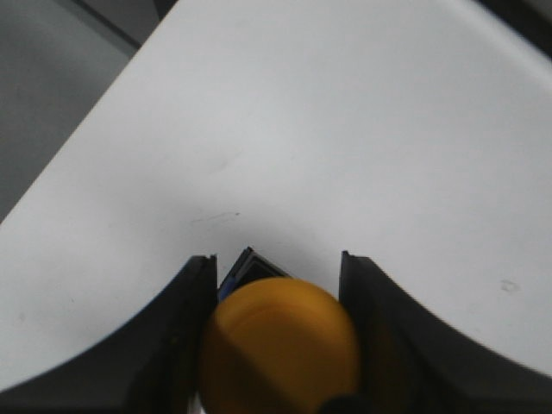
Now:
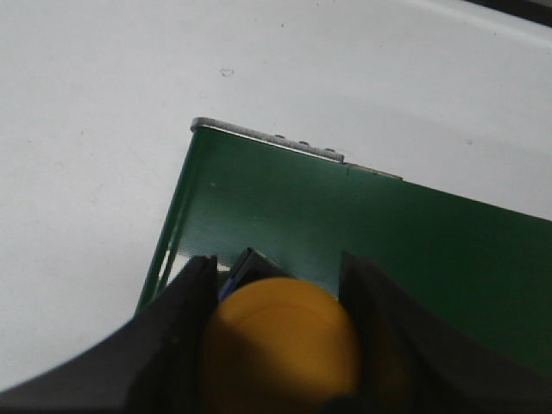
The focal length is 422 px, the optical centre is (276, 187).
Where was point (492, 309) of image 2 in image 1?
out of view
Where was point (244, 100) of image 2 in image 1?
[525, 335]
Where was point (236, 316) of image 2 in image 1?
on the gripper
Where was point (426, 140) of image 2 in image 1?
out of view
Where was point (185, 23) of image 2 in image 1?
[479, 202]
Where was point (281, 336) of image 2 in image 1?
moved
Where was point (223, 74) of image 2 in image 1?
[509, 290]
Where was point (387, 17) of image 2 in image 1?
out of view
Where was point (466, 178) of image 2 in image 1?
out of view
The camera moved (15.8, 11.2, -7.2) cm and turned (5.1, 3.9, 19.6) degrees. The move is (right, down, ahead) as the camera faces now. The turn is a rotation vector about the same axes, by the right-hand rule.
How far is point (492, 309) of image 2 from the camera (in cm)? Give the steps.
In image 1: out of view, so can't triangulate
Estimated depth ≈ 20.8 cm
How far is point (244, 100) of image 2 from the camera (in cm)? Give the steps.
In image 1: (525, 335)
Lens distortion: small
Without the rotation = (525, 335) rotated by (-5.1, -3.9, -19.6) degrees = (534, 283)
Shift in x = 534 - 244 = 290 px
Pixels from centre = 534 - 276 = 258 px
Depth = (focal length × move right - pixels from centre × move ahead) / shift = (422 × 15.8 - 258 × (-7.2)) / 290 = (6667.6 - (-1857.6)) / 290 = 8525.2 / 290 = 29.4 cm
